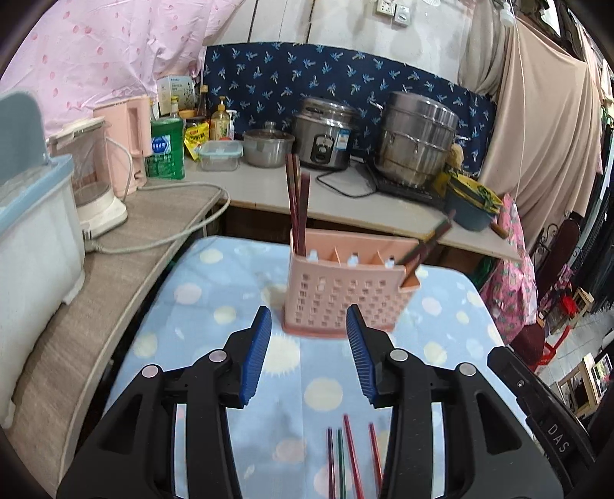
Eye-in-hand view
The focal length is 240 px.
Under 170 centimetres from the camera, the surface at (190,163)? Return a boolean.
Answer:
True
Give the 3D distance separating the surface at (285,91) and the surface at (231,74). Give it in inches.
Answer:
11.0 inches
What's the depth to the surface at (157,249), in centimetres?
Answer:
It's roughly 33.6 centimetres from the lens.
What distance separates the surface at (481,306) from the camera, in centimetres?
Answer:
About 43.2 centimetres.
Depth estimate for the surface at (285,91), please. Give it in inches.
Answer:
Looks like 35.1 inches.
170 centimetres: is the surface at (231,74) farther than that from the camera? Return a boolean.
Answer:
False
